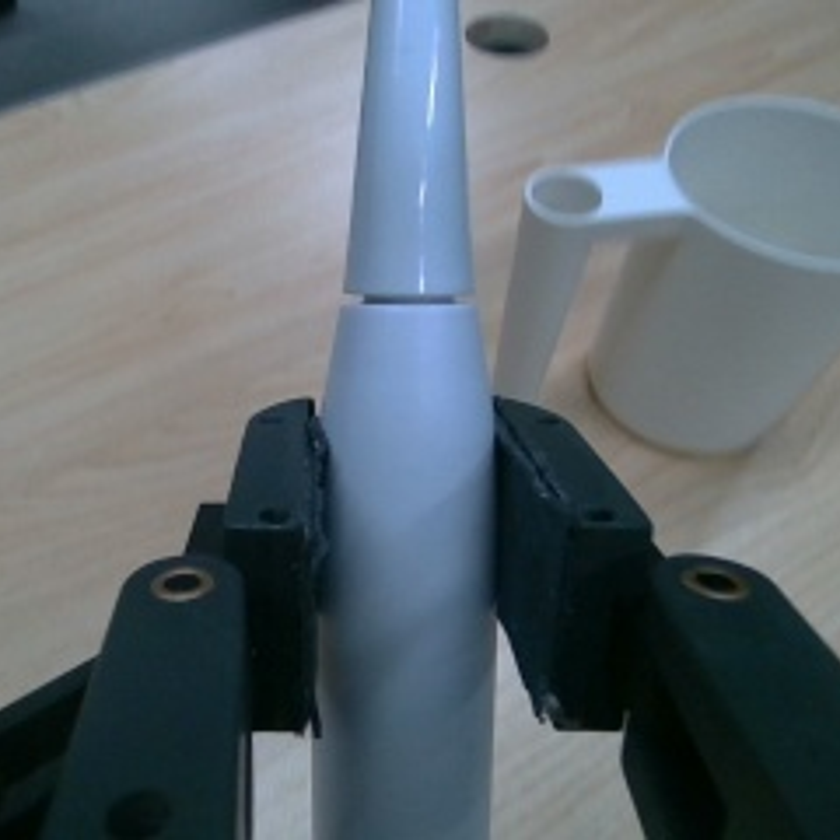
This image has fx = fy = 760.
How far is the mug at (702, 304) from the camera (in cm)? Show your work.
Physical size ≈ 11.6 cm
Edges: (657, 444), (770, 98)
Apparent size = √((770 − 657)² + (444 − 98)²) = 364 px
Distance from the camera = focal length × physical size ÷ apparent size = 760 × 11.6 ÷ 364 = 24.2 cm
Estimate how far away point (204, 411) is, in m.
0.291
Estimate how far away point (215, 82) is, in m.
0.422
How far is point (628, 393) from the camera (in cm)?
26.8
